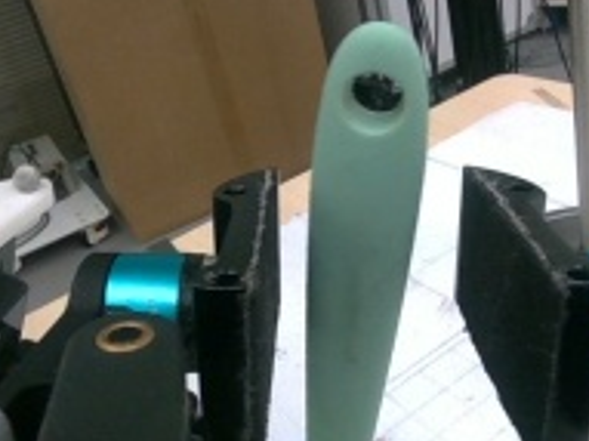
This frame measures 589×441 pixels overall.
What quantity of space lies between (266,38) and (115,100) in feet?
1.498

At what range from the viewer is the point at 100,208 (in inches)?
79.92

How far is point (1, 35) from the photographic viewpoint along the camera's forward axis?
2.302m

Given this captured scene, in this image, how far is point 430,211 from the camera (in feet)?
1.682

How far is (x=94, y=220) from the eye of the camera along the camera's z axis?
196.6cm

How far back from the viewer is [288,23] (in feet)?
6.221

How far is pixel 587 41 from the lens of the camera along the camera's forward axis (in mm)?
331

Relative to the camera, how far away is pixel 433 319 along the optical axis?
0.405 meters

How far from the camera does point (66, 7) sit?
63.55 inches

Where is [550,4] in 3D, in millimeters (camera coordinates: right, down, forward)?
(1043, -881, 2685)

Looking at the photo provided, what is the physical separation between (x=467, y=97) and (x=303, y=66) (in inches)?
50.97

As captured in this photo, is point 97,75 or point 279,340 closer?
point 279,340

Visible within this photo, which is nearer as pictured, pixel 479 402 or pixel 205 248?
pixel 479 402

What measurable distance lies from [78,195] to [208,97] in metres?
0.598

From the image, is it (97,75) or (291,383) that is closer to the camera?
(291,383)

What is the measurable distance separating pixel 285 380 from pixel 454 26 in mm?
1230

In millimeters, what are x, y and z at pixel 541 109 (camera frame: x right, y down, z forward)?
(232, -105, 624)

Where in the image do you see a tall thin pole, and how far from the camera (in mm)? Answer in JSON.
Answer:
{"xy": [587, 29], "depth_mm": 329}
